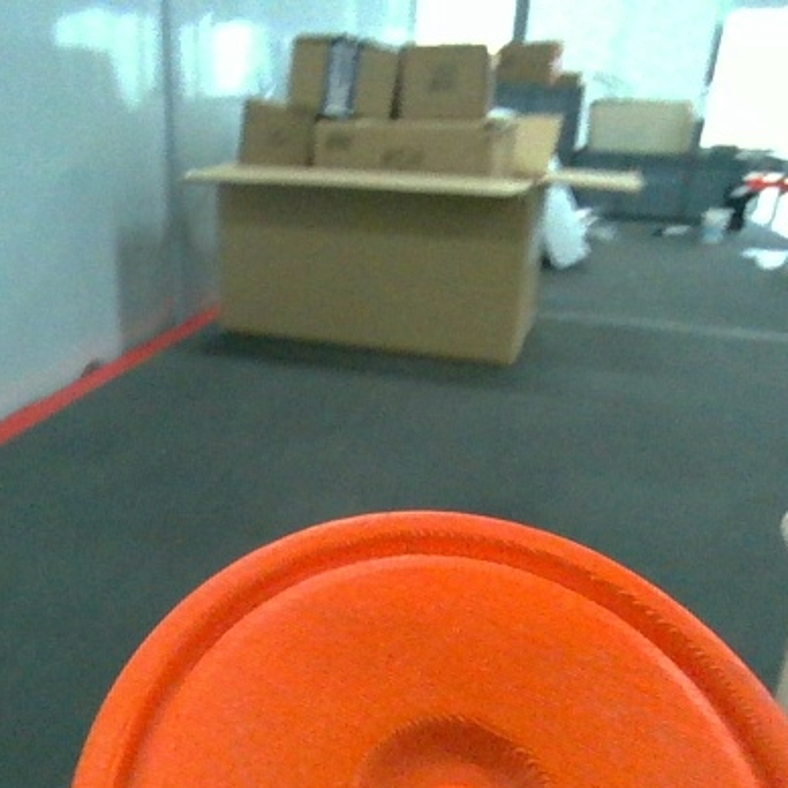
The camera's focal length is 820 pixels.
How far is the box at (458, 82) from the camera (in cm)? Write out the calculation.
Actual size ≈ 12.4 cm
Opposite edges: (401, 82), (492, 82)
Size in pixels = 492 − 401 = 91 px
Distance = focal length × actual size / size in pixels = 820 × 12.4 / 91 = 111.7 cm
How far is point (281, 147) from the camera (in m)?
1.204
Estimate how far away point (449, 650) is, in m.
0.073
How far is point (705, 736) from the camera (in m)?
0.069
